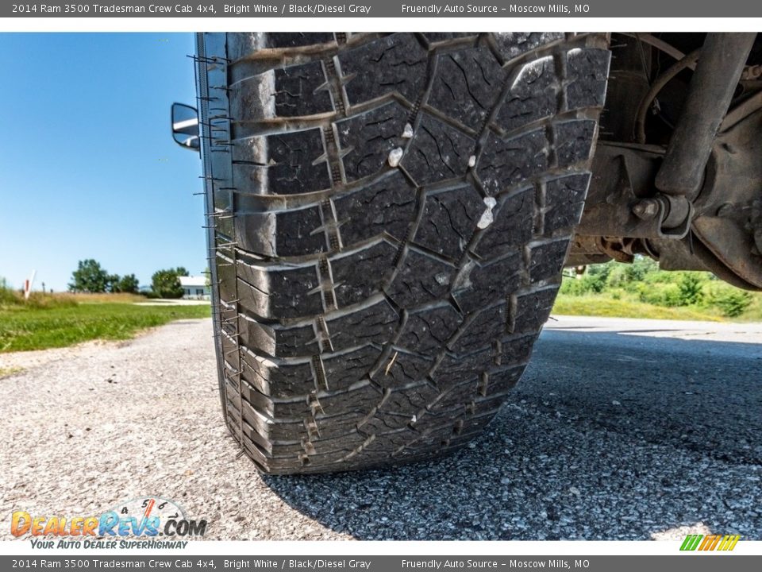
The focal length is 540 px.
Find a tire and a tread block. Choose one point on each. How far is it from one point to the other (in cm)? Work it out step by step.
Tire: at (387, 230), depth: about 38.1 cm
Tread block: at (279, 95), depth: about 35.6 cm
Offset across the image: about 11.3 cm
Depth offset = 38.1 - 35.6 = 2.5 cm
Straight-line distance = sqrt(offset across the image^2 + depth offset^2) = sqrt(11.3^2 + 2.5^2) = 11.6 cm
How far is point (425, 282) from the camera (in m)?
0.403
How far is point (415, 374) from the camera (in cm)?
44.4
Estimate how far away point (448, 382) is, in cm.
46.3
